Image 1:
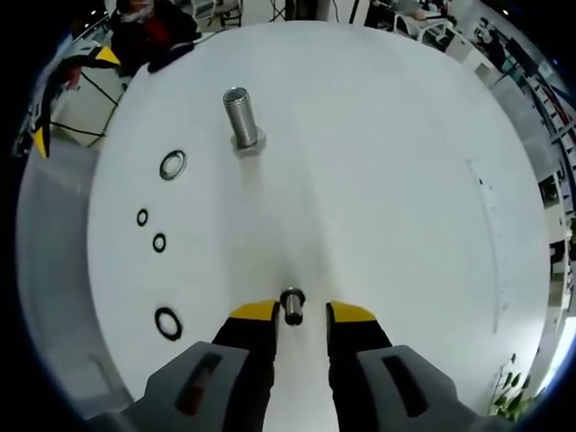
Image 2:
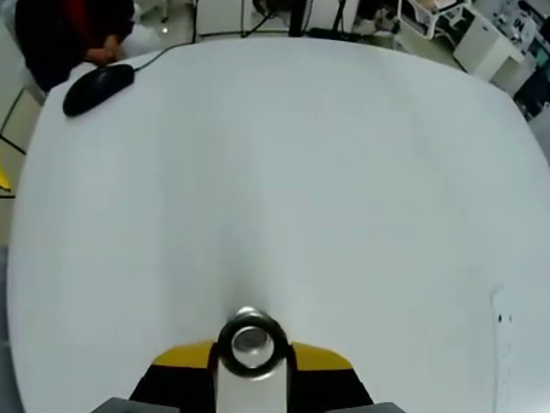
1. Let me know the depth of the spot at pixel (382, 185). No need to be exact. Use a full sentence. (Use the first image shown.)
The z-distance from the camera to the spot at pixel (382, 185) is 170 mm.
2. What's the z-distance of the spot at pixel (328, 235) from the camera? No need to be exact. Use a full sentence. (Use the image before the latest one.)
The camera is separated from the spot at pixel (328, 235) by 158 mm.
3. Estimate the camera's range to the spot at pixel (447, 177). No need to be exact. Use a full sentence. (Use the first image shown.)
The spot at pixel (447, 177) sits 178 mm from the camera.
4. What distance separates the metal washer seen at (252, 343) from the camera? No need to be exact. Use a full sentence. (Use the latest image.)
Relative to the camera, the metal washer seen at (252, 343) sits at a depth of 120 mm.
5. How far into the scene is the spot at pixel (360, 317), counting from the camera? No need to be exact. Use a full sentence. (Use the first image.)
The range from the camera to the spot at pixel (360, 317) is 85 mm.
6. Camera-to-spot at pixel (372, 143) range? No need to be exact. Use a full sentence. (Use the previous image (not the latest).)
The spot at pixel (372, 143) is at a depth of 181 mm.
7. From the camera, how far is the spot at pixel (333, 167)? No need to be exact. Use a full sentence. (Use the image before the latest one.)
The estimated depth of the spot at pixel (333, 167) from the camera is 172 mm.
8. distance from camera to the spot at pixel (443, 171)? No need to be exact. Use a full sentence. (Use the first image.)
From the lens, the spot at pixel (443, 171) is about 179 mm away.
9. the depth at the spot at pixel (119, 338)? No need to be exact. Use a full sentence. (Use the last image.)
Measured from the camera, the spot at pixel (119, 338) is 165 mm away.
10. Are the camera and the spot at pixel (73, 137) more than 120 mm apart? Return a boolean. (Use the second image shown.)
true
